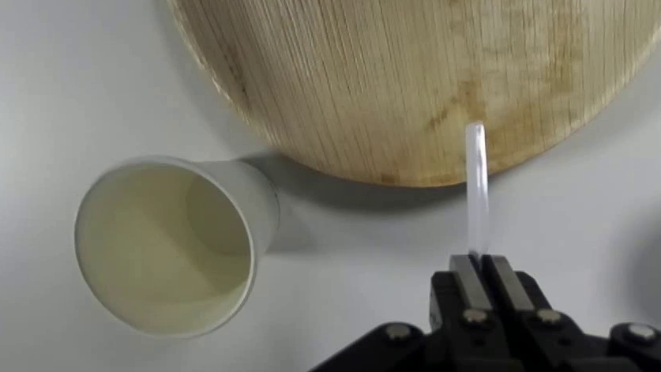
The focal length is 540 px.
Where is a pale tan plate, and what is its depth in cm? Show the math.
Position in the image: (369, 44)
Edges: (202, 64), (640, 64)
Apparent size = 640 − 202 = 438 px
Actual size ≈ 20.7 cm
Distance = focal length × actual size ÷ apparent size = 540 × 20.7 ÷ 438 = 25.5 cm
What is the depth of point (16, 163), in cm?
31.2
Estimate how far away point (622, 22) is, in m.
0.253
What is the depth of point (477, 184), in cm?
17.5
